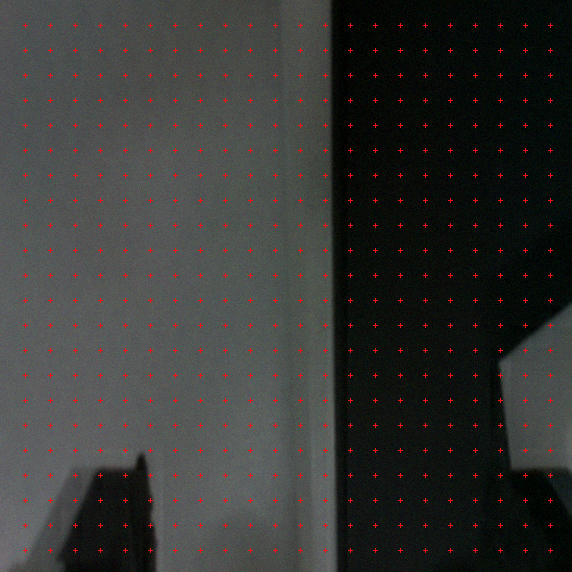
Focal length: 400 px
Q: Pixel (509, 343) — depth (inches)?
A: 5.7
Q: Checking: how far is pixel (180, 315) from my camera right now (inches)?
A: 4.6
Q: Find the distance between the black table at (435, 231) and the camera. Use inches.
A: 5.2
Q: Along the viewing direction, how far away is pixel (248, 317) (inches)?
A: 4.7
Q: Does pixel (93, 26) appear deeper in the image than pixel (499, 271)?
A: No.
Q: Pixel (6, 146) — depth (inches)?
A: 3.9
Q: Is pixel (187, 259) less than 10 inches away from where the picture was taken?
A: Yes.
